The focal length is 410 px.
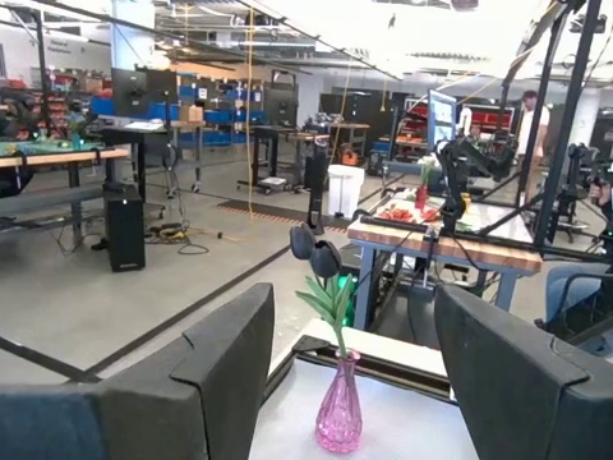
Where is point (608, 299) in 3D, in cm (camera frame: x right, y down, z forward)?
(36.0, 8.3, 47.4)

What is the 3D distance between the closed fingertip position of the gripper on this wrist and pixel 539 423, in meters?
0.052

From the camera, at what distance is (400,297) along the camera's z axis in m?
2.618

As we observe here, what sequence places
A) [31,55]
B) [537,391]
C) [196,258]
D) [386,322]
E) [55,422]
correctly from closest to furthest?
[55,422], [537,391], [386,322], [196,258], [31,55]

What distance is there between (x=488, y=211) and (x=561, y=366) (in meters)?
2.196

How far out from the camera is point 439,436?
24.01 inches

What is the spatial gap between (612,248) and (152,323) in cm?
237.6

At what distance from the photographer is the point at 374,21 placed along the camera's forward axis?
5.011 meters

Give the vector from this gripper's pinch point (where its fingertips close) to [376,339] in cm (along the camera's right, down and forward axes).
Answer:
(13.4, 21.1, 76.1)

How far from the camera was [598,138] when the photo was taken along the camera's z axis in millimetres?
4735

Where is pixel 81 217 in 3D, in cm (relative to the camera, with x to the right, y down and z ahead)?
(-193.1, -10.4, 360.5)

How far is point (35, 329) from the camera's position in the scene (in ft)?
7.852

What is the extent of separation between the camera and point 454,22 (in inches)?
190.09

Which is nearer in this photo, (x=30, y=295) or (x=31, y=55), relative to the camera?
(x=30, y=295)

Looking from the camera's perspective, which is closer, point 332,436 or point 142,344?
point 332,436

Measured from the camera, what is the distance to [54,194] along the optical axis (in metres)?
3.232

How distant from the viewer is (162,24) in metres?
5.513

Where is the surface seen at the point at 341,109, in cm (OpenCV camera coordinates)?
(46.3, -157.3, 539.1)

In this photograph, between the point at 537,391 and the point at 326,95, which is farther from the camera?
the point at 326,95

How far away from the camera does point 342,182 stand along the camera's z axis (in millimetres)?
4744

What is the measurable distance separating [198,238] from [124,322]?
5.260ft

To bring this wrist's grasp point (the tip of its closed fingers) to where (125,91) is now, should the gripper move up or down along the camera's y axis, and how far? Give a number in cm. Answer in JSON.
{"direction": "up", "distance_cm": 130.3}

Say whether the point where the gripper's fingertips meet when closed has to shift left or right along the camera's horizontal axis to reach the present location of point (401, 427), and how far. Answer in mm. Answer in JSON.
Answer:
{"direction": "right", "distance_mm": 132}

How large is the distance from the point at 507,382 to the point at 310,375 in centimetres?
69.8

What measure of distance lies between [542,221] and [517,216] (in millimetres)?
453

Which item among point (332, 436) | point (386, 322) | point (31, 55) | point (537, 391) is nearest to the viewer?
point (537, 391)

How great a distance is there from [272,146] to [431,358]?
5.219 metres
